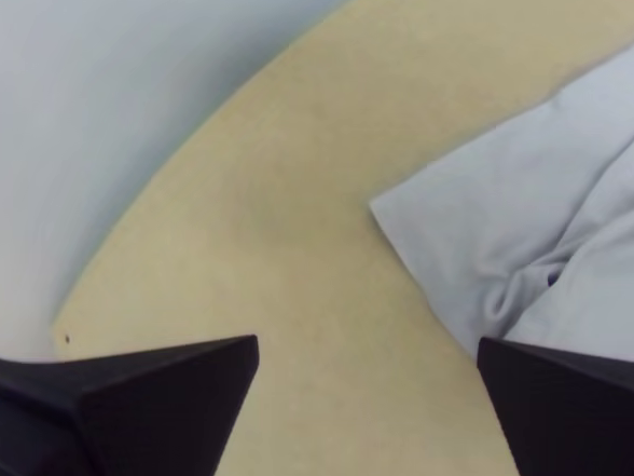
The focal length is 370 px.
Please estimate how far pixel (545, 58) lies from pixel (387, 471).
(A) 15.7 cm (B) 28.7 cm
(B)
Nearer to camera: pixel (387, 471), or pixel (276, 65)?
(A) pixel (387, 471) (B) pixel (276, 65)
(A)
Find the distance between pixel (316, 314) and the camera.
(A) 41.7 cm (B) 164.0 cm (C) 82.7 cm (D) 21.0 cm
(D)
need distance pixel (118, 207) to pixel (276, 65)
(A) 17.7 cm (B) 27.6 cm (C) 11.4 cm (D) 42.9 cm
(A)
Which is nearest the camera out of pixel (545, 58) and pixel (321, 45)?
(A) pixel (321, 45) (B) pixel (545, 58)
(B)
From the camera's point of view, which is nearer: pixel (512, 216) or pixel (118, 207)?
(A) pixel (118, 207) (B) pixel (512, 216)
(B)
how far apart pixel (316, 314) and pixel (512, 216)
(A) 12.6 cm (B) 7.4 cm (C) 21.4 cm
(A)
